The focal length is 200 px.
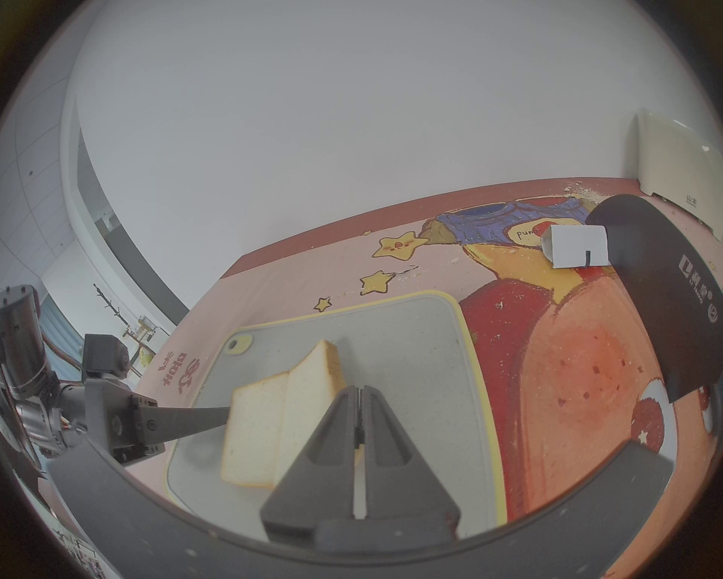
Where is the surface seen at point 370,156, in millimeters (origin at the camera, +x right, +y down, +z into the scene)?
(21, -274, 351)

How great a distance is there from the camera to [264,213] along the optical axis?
52.5 centimetres

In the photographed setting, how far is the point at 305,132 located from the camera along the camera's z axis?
358 millimetres

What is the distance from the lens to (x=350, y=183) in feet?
1.329

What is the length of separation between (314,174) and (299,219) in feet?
0.437

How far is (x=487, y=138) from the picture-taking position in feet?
0.808

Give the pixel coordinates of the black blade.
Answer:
(656,295)

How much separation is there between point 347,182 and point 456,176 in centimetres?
23.3

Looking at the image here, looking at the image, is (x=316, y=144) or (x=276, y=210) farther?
(x=276, y=210)

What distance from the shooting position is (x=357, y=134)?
32.8 cm

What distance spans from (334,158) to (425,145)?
198 millimetres

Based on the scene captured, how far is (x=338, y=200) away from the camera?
1.451 ft

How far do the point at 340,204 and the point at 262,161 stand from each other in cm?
24.6

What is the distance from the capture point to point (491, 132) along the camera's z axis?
0.776 feet

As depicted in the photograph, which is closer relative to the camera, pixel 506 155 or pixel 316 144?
pixel 506 155

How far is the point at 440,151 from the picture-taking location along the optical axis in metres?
0.295

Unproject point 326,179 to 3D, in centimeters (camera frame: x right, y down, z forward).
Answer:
(-8.1, -26.1, 41.9)
